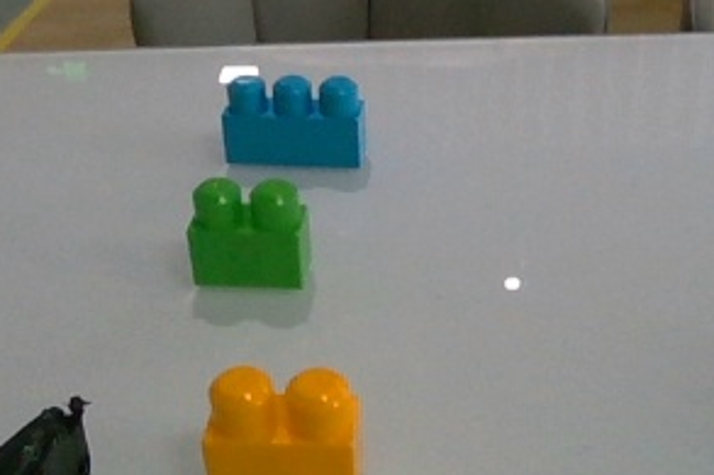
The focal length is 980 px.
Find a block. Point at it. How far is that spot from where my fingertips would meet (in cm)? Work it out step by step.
Where the fingertips would meet: at (454, 393), depth ~ 10.2 cm
Block: at (279, 451), depth ~ 40.3 cm
Ahead = object depth - fingertip depth = 40.3 - 10.2 = 30.1 cm
Right of the fingertips ~ -4.6 cm
Down from the fingertips ~ 8.8 cm
Straight-line distance = sqrt(ahead**2 + right**2 + down**2) = sqrt(30.1**2 + (-4.6)**2 + 8.8**2) = 31.7 cm
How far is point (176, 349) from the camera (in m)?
0.52
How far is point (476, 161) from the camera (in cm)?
68.8
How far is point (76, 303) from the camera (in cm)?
55.8
